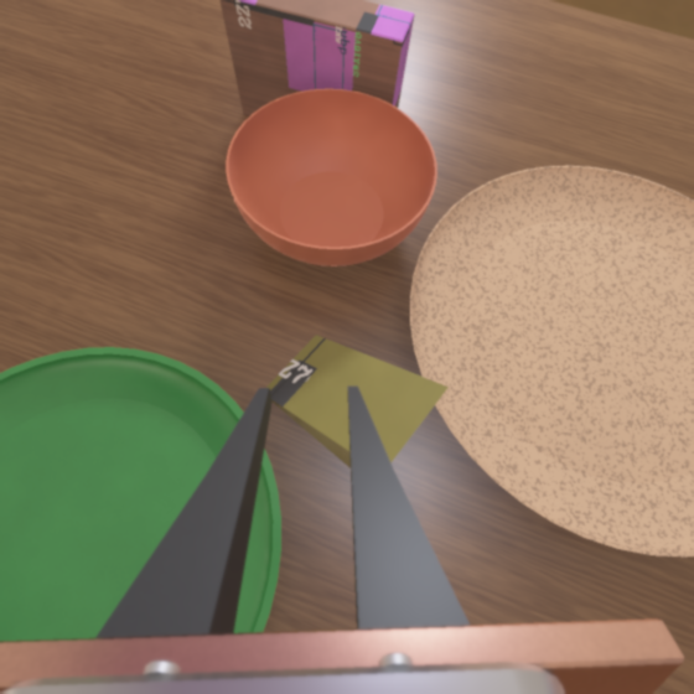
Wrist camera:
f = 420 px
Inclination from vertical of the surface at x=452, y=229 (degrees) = 63 degrees
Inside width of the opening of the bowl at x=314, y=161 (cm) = 11.9 cm
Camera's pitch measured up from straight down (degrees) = 22 degrees
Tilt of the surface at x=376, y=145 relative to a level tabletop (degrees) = 55 degrees
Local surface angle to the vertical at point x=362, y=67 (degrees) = 0 degrees
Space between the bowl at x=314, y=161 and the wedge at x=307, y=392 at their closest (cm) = 4.1 cm
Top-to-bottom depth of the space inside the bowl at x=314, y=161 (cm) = 4.3 cm
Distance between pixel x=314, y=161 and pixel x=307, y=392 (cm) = 16.9 cm
